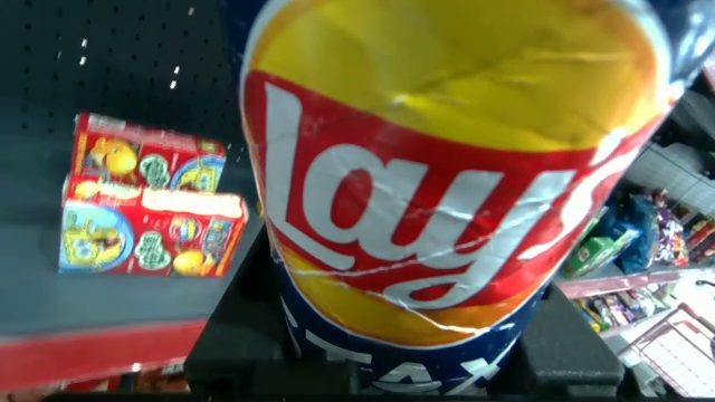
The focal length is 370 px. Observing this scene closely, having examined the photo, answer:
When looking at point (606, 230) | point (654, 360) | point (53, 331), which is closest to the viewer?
point (53, 331)

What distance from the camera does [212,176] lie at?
1.657 feet

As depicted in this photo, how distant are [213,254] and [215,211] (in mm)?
57

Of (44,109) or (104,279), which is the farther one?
(44,109)

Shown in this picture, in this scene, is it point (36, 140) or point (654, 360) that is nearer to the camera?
point (36, 140)

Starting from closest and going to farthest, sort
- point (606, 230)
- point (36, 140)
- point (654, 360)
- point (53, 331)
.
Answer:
point (53, 331)
point (36, 140)
point (606, 230)
point (654, 360)

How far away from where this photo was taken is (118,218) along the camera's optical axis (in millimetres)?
343

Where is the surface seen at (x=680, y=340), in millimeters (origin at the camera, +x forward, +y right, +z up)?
(1453, 1333, -585)

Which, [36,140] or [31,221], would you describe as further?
[36,140]

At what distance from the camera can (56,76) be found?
47.3 cm

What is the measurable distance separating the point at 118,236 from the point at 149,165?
0.411ft

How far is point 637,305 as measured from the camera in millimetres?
1922

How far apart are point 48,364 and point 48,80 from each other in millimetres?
355

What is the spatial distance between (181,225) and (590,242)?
94.3cm

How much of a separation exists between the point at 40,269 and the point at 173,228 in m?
0.122

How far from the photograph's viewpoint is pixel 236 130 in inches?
25.70

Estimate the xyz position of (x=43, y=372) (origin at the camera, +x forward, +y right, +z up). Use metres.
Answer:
(0.323, -0.277, -0.158)

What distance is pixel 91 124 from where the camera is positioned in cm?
40.7

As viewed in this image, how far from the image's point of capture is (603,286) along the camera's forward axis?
1.027 metres

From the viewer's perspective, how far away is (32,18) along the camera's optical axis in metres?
0.422

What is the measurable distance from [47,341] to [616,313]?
2191 mm

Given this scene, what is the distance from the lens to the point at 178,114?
58.7 centimetres

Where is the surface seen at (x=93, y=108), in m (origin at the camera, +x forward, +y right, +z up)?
(0.515, -0.368, 0.124)
